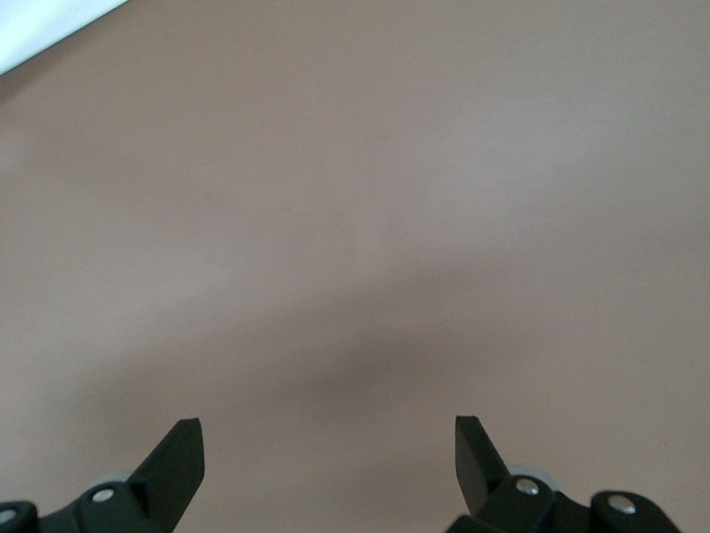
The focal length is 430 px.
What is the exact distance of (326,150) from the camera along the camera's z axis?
0.458 meters

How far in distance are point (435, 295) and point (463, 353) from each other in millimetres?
67

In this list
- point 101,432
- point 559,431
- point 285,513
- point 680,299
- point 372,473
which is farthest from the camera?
point 101,432

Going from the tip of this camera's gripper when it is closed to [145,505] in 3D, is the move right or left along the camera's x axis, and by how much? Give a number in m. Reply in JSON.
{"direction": "left", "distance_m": 0.046}

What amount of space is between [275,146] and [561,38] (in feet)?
0.983

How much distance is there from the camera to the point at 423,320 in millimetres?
457

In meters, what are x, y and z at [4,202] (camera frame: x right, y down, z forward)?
(-0.473, -0.088, 0.571)

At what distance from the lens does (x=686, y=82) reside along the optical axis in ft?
1.229

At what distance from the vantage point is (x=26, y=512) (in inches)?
3.86

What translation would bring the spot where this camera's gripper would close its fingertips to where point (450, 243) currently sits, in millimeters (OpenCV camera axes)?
(106, -85, 277)

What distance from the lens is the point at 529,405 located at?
0.440m

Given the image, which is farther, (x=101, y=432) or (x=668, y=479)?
(x=101, y=432)

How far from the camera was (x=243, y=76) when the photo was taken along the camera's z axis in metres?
0.470

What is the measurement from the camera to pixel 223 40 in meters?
0.471

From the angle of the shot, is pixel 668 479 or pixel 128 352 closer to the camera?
pixel 668 479

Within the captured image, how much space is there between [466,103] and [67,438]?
0.673m

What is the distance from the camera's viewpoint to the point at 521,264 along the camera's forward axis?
1.401 feet

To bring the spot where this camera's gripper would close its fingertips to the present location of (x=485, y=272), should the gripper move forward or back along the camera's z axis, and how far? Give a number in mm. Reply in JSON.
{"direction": "forward", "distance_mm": 273}

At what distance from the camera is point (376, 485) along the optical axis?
49.1 centimetres

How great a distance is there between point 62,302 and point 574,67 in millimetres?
661

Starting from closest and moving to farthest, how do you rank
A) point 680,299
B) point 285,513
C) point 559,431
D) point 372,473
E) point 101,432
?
point 680,299, point 559,431, point 372,473, point 285,513, point 101,432

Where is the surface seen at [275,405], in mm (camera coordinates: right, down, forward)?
(-98, 164, 510)

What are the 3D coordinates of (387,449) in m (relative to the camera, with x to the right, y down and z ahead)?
(0.034, 0.204, 0.483)

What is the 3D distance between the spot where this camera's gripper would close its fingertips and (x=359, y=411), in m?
0.338

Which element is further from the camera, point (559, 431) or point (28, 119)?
point (28, 119)

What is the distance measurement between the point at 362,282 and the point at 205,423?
0.902 ft

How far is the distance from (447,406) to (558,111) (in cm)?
31.7
